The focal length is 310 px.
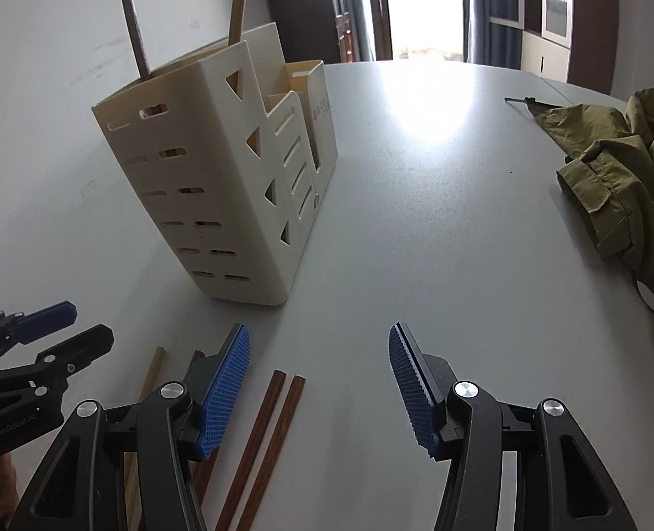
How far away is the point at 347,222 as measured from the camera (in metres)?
0.27

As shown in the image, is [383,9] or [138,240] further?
[383,9]

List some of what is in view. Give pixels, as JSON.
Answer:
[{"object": "dark brown chopstick", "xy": [133, 26]}]

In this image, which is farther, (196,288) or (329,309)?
(196,288)

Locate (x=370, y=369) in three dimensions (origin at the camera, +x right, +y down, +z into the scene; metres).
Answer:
(0.027, 0.063, 0.179)

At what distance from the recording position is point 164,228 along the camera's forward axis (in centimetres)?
17.5

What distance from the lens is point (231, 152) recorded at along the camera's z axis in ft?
0.43

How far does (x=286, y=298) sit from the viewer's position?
223 mm

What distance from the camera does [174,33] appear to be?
2.863ft

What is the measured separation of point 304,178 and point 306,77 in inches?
3.42

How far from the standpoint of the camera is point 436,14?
2.11 m

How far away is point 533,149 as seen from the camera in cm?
31.5

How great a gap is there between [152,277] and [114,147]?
0.519ft

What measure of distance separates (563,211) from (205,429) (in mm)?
333

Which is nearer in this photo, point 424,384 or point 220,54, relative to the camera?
point 424,384

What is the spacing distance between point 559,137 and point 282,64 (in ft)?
1.27

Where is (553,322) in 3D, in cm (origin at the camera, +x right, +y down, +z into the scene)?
(16.1, 4.2, 17.3)

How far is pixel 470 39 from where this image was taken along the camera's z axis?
2.11m
